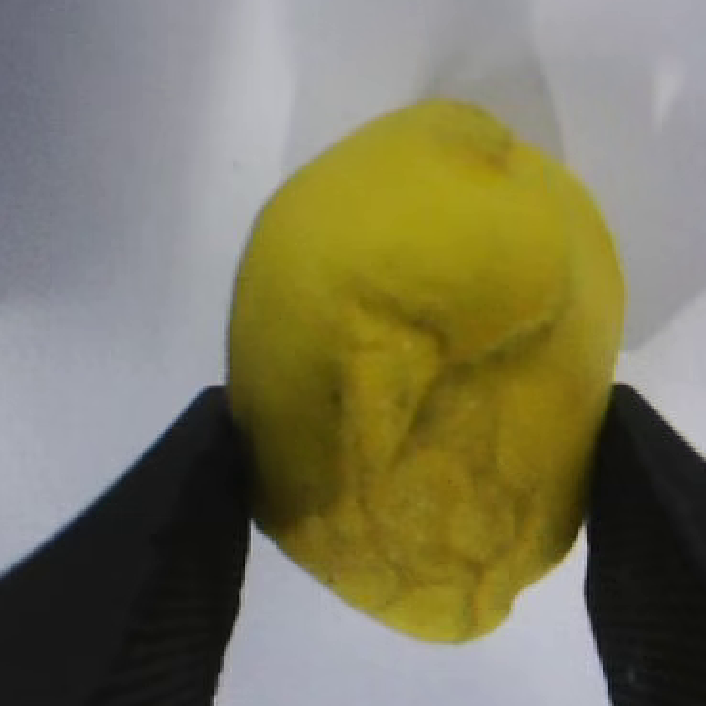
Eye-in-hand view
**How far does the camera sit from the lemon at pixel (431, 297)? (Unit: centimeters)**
10.1cm

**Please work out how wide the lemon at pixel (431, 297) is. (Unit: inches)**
1.8in

